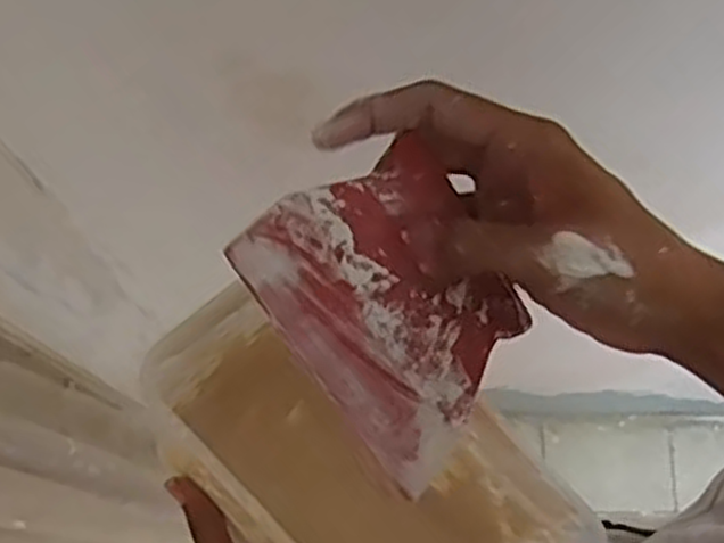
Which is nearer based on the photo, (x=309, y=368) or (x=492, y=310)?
(x=309, y=368)

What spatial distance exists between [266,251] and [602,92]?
0.589 m

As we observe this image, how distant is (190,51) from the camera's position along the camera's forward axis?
717mm

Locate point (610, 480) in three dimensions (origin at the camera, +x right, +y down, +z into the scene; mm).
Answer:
(582, 489, 2005)

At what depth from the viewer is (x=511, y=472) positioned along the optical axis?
1.317ft

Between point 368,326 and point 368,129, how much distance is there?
0.261 feet

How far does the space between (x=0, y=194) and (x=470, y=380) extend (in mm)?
630

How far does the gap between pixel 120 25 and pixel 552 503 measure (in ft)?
1.654

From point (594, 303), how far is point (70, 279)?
31.73 inches

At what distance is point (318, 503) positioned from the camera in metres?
0.461

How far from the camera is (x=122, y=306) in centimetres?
122.2

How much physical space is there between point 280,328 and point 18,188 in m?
0.659

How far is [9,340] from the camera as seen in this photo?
87.2 centimetres

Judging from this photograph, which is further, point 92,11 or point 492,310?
point 92,11

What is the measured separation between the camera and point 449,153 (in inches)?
14.78

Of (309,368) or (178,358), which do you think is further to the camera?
(178,358)

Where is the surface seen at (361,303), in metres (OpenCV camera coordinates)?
(0.000, 0.013, 0.341)

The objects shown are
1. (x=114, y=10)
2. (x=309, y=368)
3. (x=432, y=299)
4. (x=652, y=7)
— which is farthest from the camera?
(x=652, y=7)

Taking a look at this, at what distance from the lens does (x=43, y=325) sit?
0.933m

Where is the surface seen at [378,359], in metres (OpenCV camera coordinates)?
(0.007, 0.034, 0.342)

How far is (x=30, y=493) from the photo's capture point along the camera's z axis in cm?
71.8

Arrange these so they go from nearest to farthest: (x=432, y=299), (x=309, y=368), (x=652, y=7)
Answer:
(x=309, y=368) < (x=432, y=299) < (x=652, y=7)

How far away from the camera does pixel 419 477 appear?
0.344 meters
